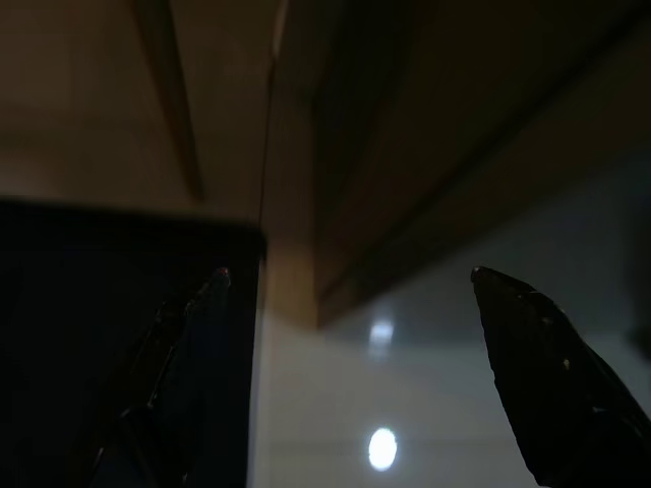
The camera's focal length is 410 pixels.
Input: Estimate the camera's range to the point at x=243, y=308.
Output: 72.9 cm
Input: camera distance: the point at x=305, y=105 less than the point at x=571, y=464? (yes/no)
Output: no
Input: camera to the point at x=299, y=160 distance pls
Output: 85.3 cm
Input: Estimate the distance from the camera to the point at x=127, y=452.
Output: 6.4 cm
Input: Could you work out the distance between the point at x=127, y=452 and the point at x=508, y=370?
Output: 7.7 cm
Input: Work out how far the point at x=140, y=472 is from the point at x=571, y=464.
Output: 7.3 cm
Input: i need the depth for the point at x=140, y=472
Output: 6.5 cm
